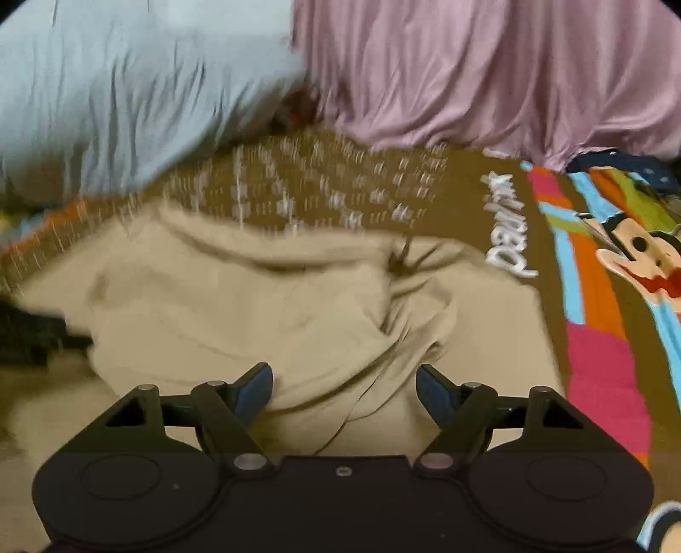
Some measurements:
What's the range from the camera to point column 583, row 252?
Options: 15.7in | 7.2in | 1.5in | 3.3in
15.7in
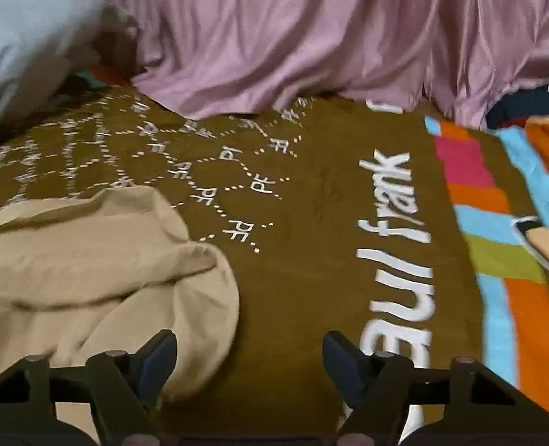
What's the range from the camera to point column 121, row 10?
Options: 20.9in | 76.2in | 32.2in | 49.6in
32.2in
